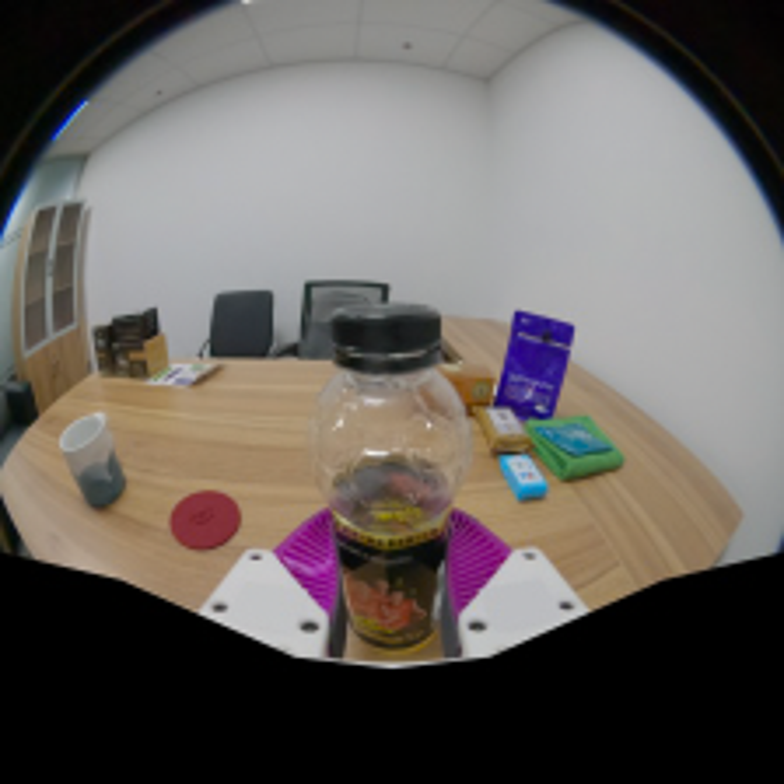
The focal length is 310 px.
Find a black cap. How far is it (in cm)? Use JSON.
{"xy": [393, 337], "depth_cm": 8.5}
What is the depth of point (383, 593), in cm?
10.9
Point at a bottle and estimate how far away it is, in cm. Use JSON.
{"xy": [390, 435], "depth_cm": 8.9}
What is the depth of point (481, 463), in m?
0.418
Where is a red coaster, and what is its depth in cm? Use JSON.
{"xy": [201, 519], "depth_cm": 26.4}
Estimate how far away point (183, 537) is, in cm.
23.4
